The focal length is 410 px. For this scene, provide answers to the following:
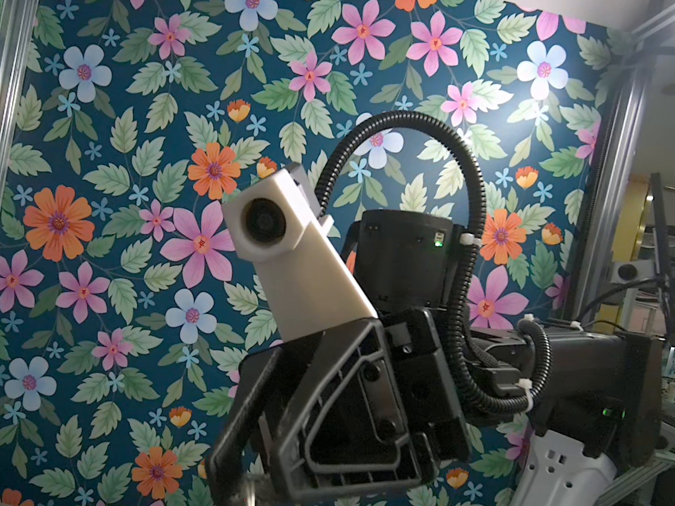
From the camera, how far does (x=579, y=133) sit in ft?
2.713

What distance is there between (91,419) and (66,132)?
18.23 inches

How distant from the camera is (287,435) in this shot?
12.6 cm

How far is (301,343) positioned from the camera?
192 mm

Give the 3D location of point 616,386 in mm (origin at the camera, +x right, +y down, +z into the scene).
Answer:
(257, 123, 439)

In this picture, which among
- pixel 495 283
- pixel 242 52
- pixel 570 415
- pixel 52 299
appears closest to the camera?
pixel 570 415

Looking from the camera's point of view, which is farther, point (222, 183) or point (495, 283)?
point (495, 283)

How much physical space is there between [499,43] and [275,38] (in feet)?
1.255

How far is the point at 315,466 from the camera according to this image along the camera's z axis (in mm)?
132

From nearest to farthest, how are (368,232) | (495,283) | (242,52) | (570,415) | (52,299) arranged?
1. (368,232)
2. (570,415)
3. (52,299)
4. (242,52)
5. (495,283)

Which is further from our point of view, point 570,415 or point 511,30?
point 511,30

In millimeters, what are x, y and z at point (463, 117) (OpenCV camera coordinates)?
(201, -211, 783)

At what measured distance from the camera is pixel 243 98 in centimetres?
70.0

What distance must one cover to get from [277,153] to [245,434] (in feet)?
2.022

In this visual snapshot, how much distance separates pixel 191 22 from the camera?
0.691 metres

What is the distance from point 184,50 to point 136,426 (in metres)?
0.609

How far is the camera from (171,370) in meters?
0.645

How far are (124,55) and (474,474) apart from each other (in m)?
0.911

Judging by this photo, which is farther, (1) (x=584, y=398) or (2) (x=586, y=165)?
(2) (x=586, y=165)

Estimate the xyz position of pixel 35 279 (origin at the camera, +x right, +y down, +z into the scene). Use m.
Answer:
(-0.512, 0.039, 0.600)

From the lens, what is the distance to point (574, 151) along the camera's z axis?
0.823 metres

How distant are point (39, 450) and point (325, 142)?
70.0 cm

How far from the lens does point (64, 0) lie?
64.9 centimetres
